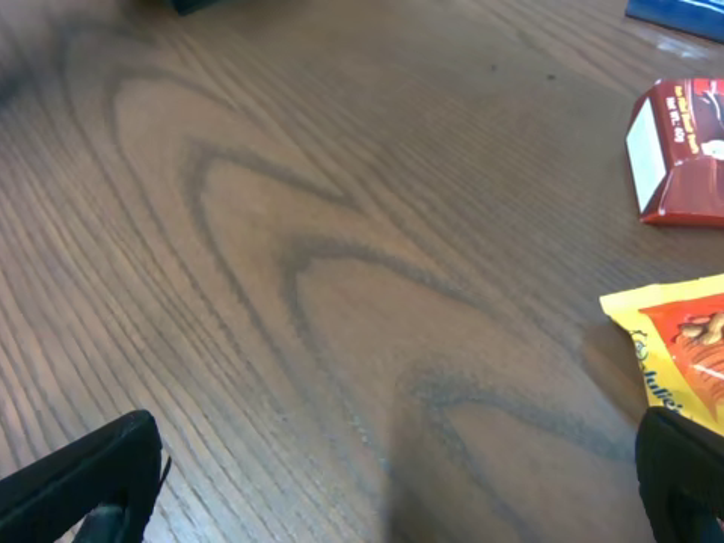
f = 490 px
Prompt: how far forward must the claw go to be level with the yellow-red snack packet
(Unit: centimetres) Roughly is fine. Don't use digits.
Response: Nine centimetres.

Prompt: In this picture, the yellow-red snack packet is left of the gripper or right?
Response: Right.

